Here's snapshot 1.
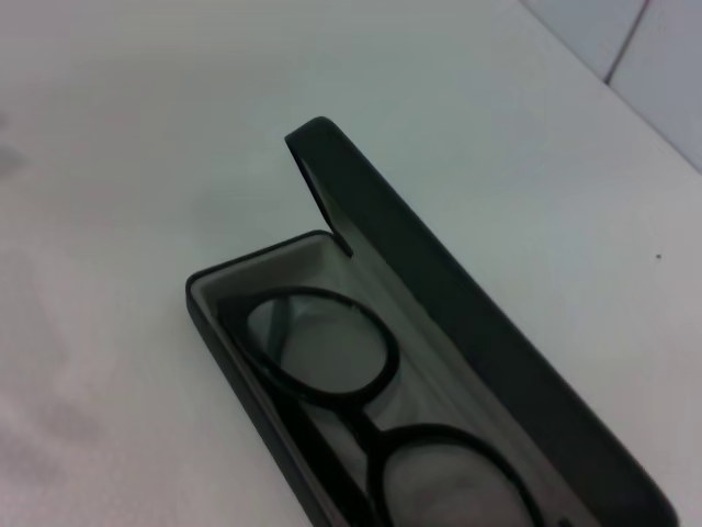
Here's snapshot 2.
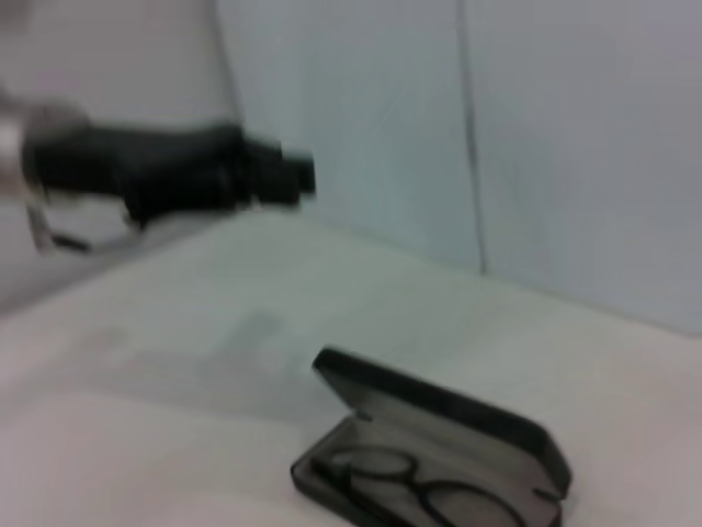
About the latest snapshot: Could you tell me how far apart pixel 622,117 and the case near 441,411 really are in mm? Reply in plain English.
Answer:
approx 246 millimeters
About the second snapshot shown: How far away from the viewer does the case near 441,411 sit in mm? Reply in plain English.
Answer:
That's 372 millimeters.
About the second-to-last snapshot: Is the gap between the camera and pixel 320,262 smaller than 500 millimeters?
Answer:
yes
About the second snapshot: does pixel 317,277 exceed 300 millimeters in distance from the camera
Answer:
yes
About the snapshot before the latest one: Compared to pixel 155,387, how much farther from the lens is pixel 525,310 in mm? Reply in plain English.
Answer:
Pixel 525,310 is 56 millimeters farther back.
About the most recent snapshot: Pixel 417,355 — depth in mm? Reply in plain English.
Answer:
Depth: 539 millimeters.
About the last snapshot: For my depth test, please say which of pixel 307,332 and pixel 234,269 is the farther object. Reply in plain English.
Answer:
It's pixel 234,269.
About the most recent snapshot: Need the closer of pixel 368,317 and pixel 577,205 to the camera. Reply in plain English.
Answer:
Pixel 577,205 is nearer the lens.
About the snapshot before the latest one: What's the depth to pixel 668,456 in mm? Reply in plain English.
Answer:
254 millimeters from the camera.
